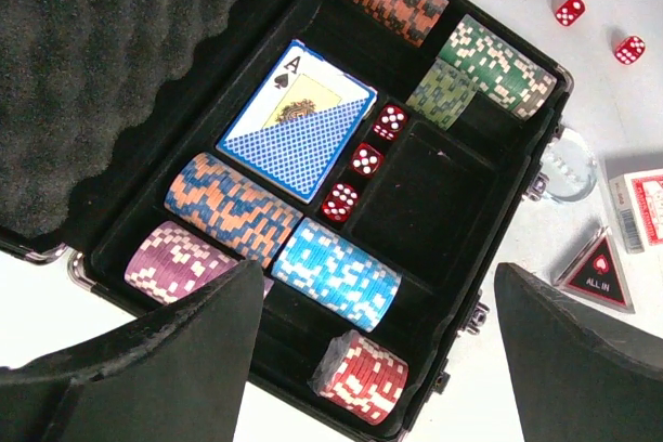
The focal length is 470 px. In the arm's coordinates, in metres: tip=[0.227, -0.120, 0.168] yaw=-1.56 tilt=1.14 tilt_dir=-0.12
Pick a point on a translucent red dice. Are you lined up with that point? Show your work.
Translucent red dice: at (633, 47)
Going straight down, the gripper lands at: (318, 299)
Error right in the picture ~ 0.274 m
Error up in the picture ~ 0.224 m
Picture right, in the arm's axes = (cos(yaw), sin(yaw)) = (cos(-1.56), sin(-1.56)) = (0.011, -1.000)
Picture up, in the arm's axes = (-sin(yaw), cos(yaw)) = (1.000, 0.011)
Move = error right * picture right + error up * picture up = 0.274 * (0.011, -1.000) + 0.224 * (1.000, 0.011) = (0.227, -0.272) m
New position = tip + move = (0.227, -0.120) + (0.227, -0.272) = (0.454, -0.392) m
Length of the move = sqrt(0.227**2 + (-0.272)**2) = 0.354 m
Lined up (within 0.02 m)? 0.354 >= 0.02, so no
